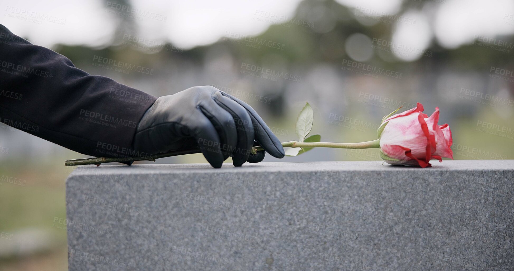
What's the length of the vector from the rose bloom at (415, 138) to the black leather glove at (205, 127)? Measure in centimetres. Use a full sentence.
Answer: The rose bloom at (415, 138) and the black leather glove at (205, 127) are 20.7 centimeters apart.
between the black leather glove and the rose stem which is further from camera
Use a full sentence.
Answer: Measured from the camera, the farther of the black leather glove and the rose stem is the rose stem.
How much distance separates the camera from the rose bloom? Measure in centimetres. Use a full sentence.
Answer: In this image, the depth of the rose bloom is roughly 36.9 centimeters.
